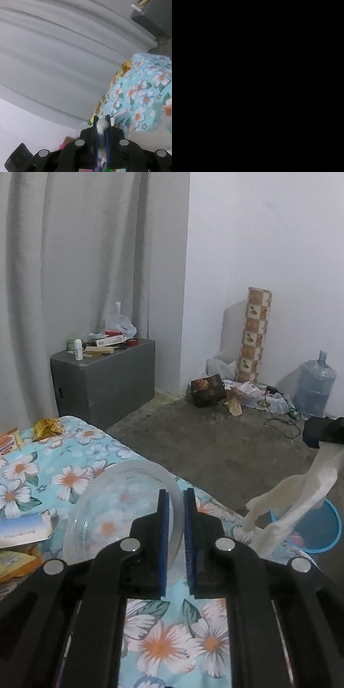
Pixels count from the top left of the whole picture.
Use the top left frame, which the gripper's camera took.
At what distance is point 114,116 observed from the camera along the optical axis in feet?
1.358

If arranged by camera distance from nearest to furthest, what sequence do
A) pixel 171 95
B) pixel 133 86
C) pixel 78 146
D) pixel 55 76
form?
pixel 78 146
pixel 171 95
pixel 133 86
pixel 55 76

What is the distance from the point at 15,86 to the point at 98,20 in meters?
1.241

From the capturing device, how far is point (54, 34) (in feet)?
3.530

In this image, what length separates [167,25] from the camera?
79.9 centimetres

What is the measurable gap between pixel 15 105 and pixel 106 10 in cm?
147.4

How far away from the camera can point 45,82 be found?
1311 millimetres

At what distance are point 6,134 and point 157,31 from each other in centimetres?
212.8

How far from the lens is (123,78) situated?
0.461 m

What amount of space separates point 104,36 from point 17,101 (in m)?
1.313

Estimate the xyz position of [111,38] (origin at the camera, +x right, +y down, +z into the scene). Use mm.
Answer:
(234, -450, 1056)

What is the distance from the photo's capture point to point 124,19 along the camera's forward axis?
96.9 cm

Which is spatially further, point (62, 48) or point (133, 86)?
point (62, 48)

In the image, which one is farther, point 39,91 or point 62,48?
point 39,91

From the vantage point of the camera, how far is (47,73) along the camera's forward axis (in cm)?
126.4

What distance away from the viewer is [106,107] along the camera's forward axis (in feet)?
1.680

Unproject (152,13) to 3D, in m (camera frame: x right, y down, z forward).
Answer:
(0.536, -0.629, 0.768)

